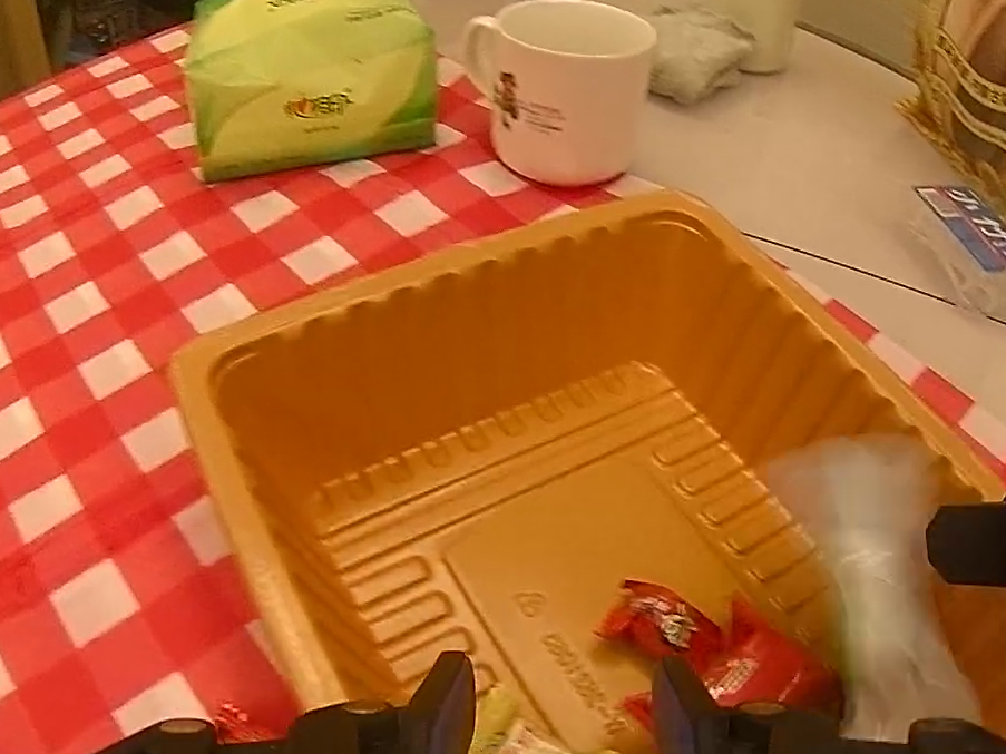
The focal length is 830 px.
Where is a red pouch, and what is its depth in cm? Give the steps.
Location: (654, 620)
Edge pixels: (616, 604), (719, 649)
Apparent size = √((719 - 616)² + (649 - 604)²) = 112 px
Real size ≈ 3.6 cm
Distance = focal length × real size / apparent size = 830 × 3.6 / 112 = 26.7 cm
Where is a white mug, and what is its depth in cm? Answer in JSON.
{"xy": [562, 72], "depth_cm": 36.8}
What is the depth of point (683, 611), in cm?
25.8
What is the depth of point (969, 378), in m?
0.379
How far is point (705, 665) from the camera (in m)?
0.244
